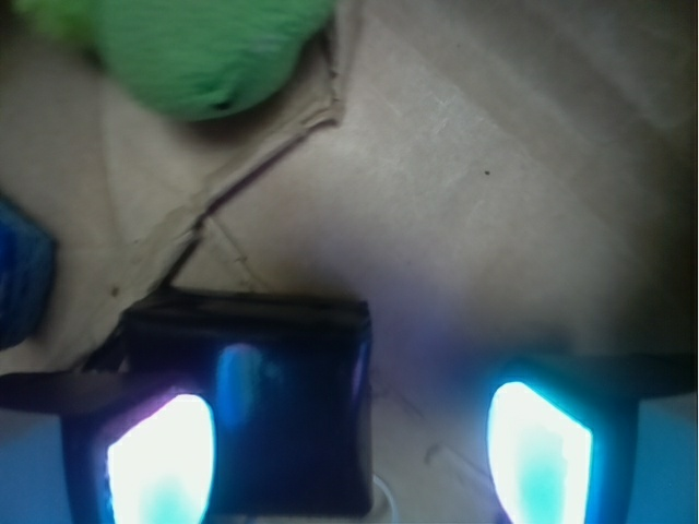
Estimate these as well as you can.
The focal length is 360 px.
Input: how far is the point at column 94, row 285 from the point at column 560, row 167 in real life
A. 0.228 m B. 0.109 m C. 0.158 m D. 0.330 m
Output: B
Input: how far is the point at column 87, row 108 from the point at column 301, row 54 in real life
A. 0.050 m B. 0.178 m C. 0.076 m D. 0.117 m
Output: A
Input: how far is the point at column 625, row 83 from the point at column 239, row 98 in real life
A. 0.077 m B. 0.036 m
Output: A
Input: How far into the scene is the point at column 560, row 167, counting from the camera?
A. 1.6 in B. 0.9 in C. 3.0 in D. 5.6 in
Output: C
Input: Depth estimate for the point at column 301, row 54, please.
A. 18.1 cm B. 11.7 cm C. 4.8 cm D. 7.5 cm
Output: D
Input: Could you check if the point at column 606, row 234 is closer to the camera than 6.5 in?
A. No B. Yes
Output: B
